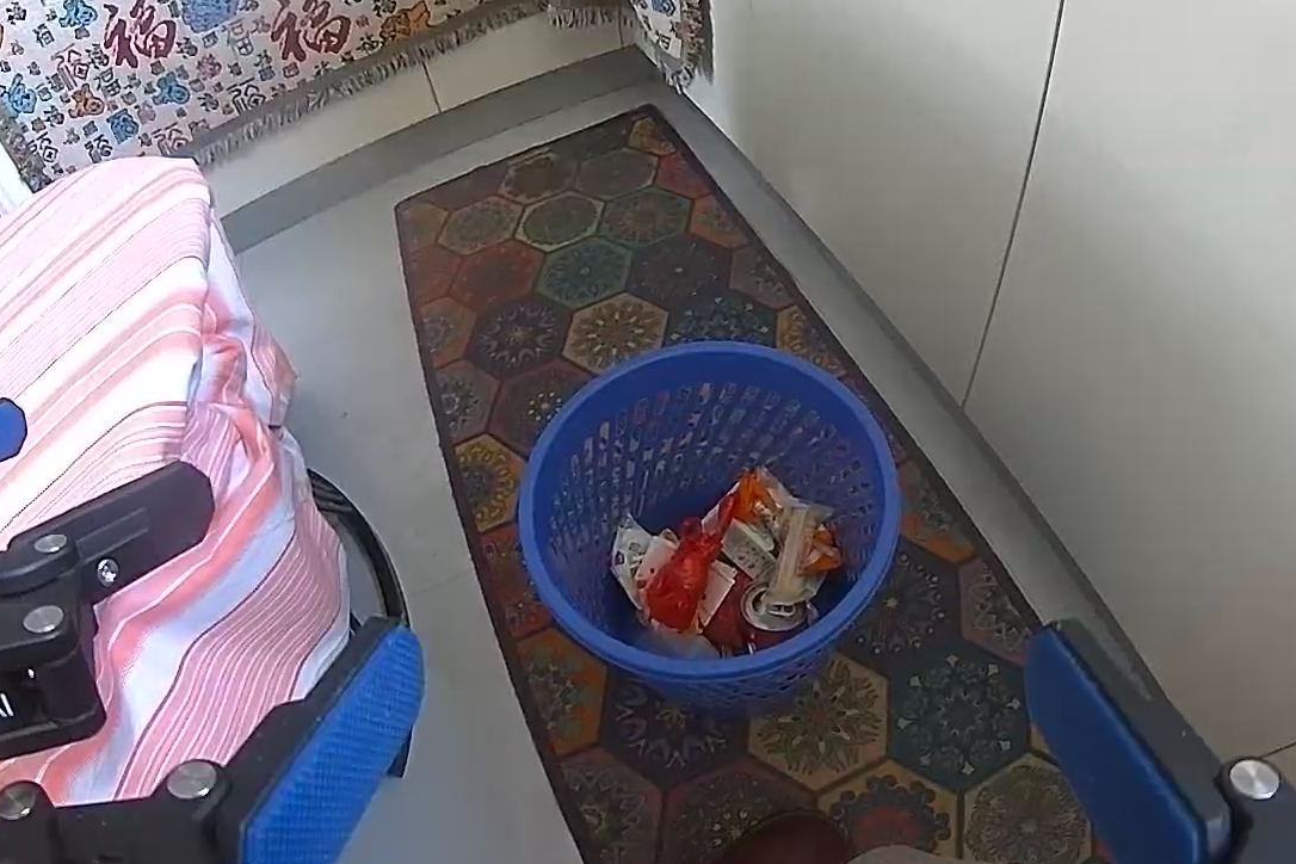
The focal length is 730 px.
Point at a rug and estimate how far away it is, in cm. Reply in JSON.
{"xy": [591, 250], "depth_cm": 94.2}
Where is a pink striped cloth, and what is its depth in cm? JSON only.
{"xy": [100, 309], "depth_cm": 31.0}
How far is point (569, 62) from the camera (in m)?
1.075
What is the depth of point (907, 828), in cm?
51.9
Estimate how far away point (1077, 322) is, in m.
0.445
